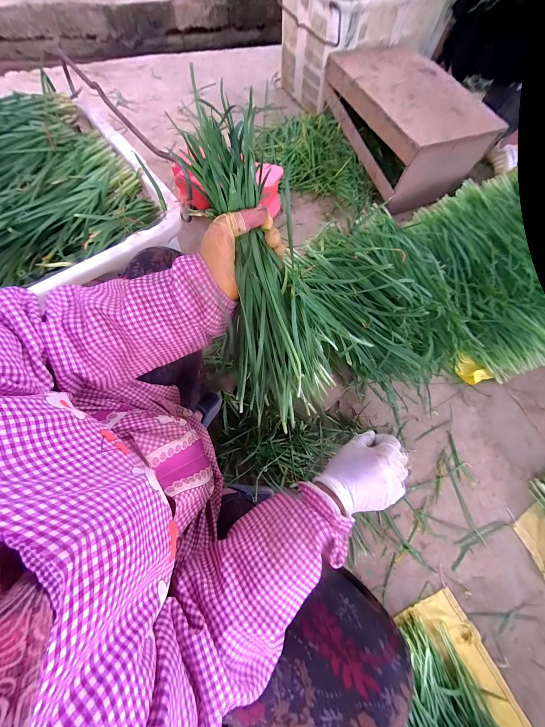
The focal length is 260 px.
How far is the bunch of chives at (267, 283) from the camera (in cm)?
31.8
